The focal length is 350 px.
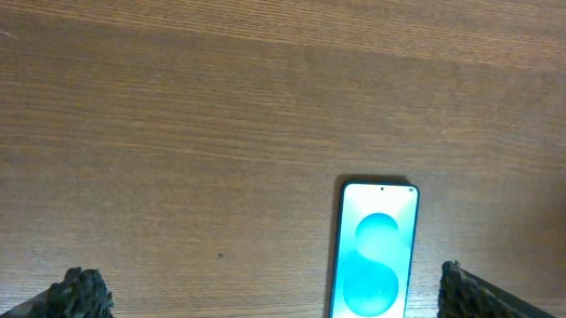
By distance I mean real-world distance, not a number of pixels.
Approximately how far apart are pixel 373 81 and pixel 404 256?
0.167 m

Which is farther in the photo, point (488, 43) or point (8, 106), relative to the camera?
point (488, 43)

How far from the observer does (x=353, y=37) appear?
0.317m

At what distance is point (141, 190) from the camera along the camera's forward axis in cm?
29.7

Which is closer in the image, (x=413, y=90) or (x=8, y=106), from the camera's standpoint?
(x=8, y=106)

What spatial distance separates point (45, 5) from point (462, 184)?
1.311ft

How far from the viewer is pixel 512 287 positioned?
37.0 cm

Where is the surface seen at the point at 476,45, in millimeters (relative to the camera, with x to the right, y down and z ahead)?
(184, -108, 338)

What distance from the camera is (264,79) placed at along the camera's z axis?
0.307m

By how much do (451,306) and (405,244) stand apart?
256 mm

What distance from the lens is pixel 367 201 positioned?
32.4 cm

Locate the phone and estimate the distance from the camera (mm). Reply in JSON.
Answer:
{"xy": [372, 263], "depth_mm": 331}

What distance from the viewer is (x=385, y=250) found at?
331 millimetres

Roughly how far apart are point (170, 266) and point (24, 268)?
119 millimetres

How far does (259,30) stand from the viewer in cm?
30.2

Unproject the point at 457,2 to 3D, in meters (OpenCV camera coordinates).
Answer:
(0.162, -0.146, 0.331)

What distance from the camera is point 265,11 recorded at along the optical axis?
0.989ft
